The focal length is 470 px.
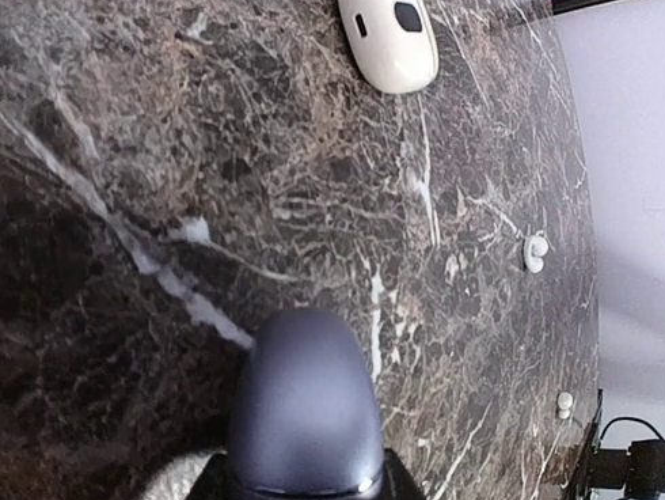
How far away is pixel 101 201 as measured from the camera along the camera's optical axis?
0.090 metres

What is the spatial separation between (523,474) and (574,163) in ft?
1.434

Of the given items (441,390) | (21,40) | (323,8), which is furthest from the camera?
(441,390)

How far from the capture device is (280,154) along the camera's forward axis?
0.134m

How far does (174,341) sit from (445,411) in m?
0.152

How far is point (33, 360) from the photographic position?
7.6 centimetres

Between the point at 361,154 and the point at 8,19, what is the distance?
0.124 metres

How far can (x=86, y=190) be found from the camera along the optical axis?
87 millimetres

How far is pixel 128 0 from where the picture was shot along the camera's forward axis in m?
0.095

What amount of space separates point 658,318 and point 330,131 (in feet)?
2.674

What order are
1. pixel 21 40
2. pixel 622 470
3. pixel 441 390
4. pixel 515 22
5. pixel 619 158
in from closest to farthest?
1. pixel 21 40
2. pixel 441 390
3. pixel 515 22
4. pixel 622 470
5. pixel 619 158

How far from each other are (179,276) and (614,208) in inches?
32.83

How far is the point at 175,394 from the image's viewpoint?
10.2 centimetres

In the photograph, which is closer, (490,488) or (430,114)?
(430,114)

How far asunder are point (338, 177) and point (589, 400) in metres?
0.661

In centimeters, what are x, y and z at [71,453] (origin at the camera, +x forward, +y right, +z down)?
(8.0, -5.3, 4.3)

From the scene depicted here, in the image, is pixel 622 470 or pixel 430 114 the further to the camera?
pixel 622 470

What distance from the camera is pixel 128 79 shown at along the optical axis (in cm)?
9.6

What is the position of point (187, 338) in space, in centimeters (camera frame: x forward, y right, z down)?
(10.6, -3.4, 2.1)

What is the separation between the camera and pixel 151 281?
0.099 m

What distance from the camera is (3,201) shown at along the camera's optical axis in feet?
0.239

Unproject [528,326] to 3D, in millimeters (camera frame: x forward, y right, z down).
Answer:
(328, 148, 58)

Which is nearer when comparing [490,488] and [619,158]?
[490,488]
